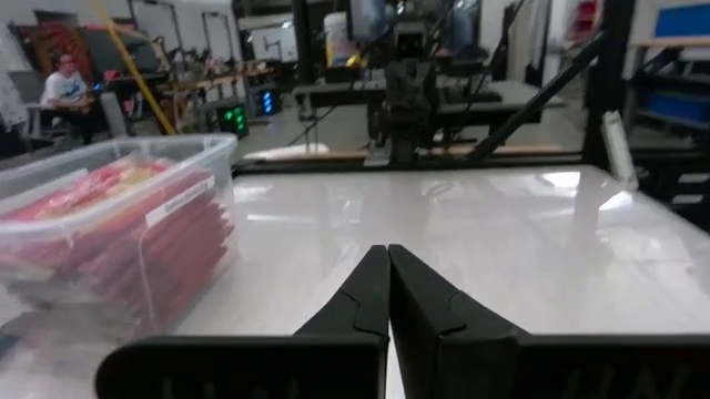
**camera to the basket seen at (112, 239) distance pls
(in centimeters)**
26.3 centimeters

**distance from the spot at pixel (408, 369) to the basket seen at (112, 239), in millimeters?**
264 millimeters

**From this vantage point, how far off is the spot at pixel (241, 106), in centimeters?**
529.6 centimeters

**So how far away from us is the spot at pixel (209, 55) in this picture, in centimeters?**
504.6 centimeters

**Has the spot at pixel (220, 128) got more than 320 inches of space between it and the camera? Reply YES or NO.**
NO

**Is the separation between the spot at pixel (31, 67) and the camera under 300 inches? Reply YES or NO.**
YES

